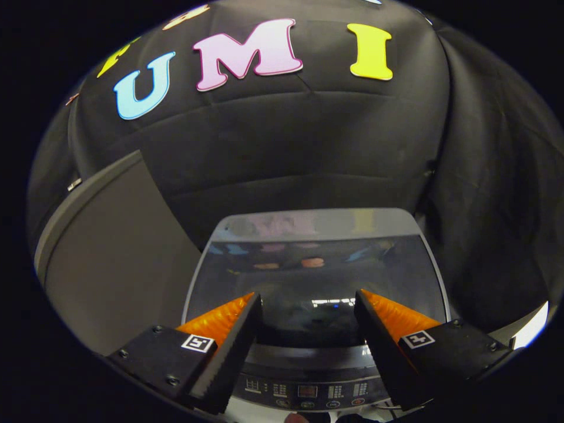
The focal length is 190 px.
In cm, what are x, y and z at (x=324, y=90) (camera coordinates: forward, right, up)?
(40.4, 10.1, 38.3)

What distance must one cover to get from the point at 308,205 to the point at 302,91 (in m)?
0.419

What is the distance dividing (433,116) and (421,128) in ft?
0.262

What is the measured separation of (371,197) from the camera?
60.7 cm

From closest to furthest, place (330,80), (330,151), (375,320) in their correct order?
(375,320)
(330,80)
(330,151)

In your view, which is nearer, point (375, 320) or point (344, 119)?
point (375, 320)

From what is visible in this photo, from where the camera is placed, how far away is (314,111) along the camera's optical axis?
17.79 inches

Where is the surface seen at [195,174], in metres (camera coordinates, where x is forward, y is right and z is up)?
(0.577, -0.295, 0.139)

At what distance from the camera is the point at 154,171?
1.852 feet

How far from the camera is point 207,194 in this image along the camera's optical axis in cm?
62.5

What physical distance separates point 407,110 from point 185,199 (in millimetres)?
828

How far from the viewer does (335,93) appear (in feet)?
1.337

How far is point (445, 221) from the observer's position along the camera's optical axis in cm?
49.0

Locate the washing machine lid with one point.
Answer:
[315, 276]

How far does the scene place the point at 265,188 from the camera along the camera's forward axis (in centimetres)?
60.8

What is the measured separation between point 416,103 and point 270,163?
1.715 ft

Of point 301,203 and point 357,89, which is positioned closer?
point 357,89

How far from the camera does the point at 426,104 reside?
1.195ft
